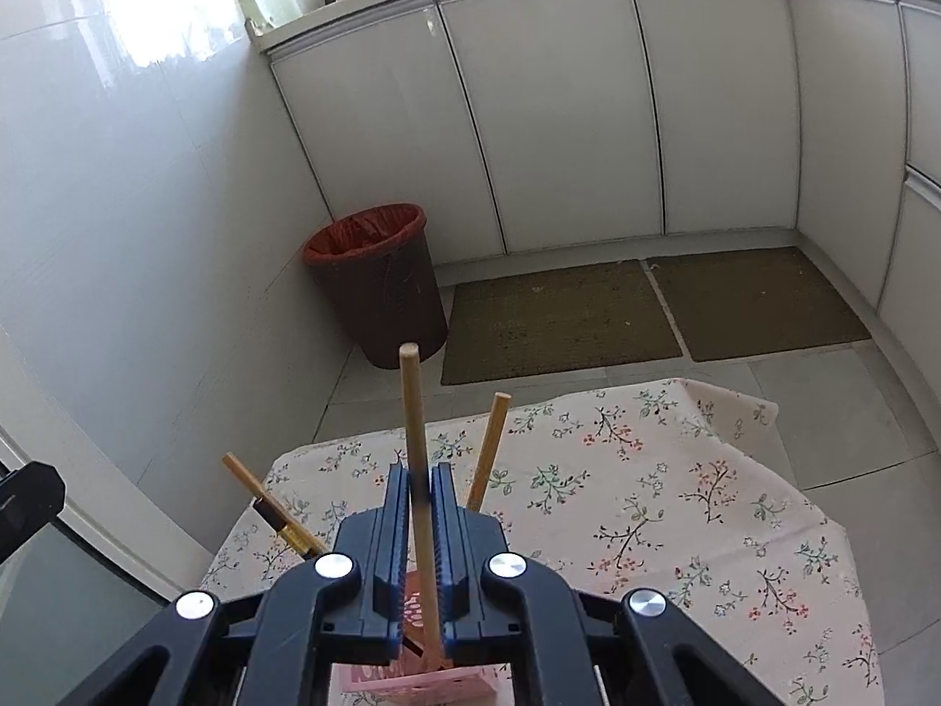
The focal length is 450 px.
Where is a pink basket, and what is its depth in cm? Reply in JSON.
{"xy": [401, 684], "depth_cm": 19.4}
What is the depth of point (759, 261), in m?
0.883
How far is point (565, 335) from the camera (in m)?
0.908
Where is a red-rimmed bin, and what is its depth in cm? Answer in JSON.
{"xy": [369, 261], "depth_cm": 80.8}
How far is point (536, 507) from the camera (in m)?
0.355
